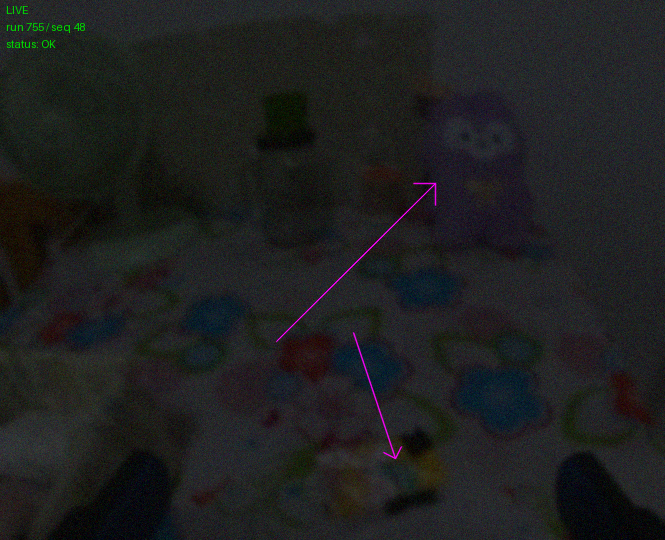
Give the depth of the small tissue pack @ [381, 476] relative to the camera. 0.268 meters
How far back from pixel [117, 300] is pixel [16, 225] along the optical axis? 0.228 meters
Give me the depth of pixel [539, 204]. 0.690 meters
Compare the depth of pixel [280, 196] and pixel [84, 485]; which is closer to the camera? Pixel [84, 485]
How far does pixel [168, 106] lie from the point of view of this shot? 0.682 meters
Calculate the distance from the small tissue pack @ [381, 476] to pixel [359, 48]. 0.556 meters
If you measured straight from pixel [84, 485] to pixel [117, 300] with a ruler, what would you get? 0.364 meters
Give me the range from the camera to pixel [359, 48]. 0.619 meters
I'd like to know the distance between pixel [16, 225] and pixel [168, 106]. 0.378 meters
